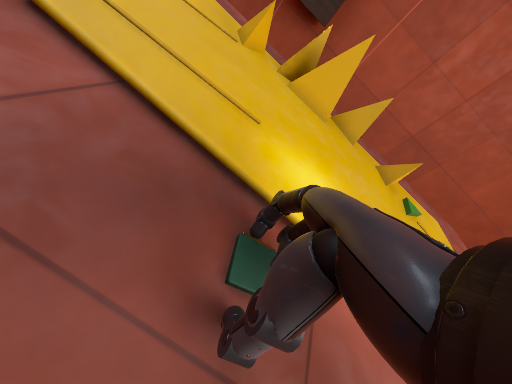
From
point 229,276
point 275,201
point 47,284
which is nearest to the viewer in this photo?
point 47,284

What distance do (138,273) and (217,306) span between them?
6.0 cm

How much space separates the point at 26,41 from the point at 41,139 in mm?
112

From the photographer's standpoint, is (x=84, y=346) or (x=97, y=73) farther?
(x=97, y=73)

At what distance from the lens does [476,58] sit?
1.048 m

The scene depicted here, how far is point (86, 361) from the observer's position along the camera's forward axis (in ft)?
0.315

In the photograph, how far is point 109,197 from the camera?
142mm

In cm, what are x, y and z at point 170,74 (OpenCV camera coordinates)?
(-10.4, -14.3, 23.9)

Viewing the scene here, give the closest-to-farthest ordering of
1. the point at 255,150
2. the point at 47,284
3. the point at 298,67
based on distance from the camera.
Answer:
1. the point at 47,284
2. the point at 255,150
3. the point at 298,67

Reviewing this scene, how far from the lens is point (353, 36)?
3.802ft

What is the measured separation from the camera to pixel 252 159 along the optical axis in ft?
0.796

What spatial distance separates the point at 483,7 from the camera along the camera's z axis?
0.951 metres

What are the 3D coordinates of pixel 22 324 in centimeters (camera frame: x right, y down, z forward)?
(-10.8, 6.1, 9.1)

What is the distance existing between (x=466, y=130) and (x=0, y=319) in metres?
1.878

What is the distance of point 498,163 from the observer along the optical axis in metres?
1.264

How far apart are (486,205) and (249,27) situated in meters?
1.985

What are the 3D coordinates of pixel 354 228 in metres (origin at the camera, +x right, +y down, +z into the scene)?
(0.037, 0.014, 0.074)

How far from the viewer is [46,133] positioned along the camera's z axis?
0.140 m

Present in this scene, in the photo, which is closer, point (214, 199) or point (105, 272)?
point (105, 272)

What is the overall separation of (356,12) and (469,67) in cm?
68.6

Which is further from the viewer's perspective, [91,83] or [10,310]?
[91,83]

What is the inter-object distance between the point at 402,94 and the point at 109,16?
5.033ft

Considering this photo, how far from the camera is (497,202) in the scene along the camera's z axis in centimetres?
138.7
